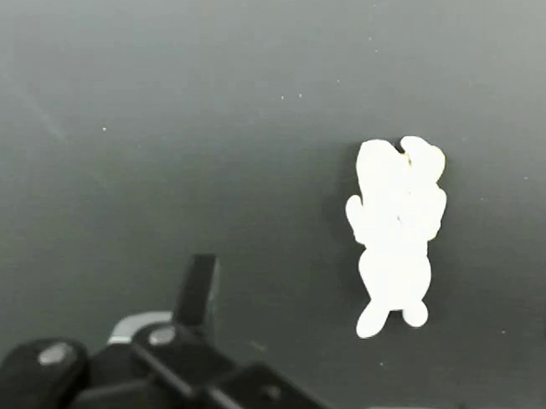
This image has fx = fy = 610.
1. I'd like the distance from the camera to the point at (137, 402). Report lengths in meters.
0.113
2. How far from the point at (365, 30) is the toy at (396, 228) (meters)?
0.094
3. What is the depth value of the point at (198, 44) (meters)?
0.293
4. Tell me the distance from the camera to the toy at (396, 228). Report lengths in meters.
0.293
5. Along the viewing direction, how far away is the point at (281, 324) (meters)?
0.334
